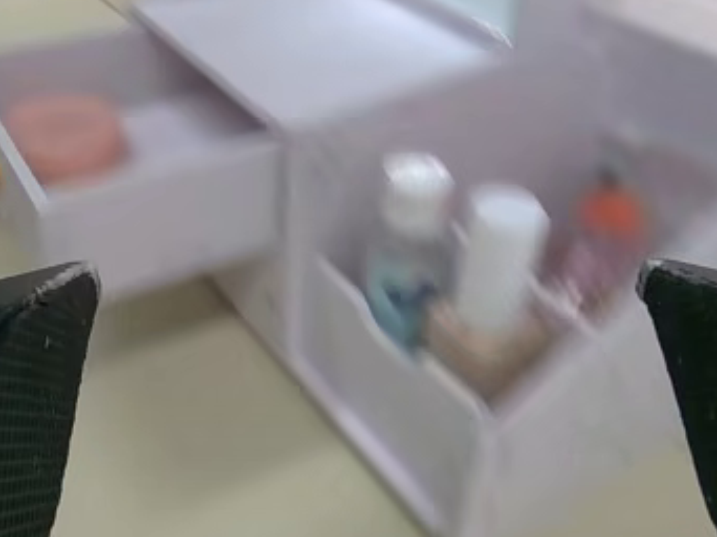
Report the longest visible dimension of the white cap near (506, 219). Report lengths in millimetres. ~48 millimetres
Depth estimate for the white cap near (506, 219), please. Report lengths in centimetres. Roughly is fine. ~25 centimetres
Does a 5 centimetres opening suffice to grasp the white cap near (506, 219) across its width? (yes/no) Yes
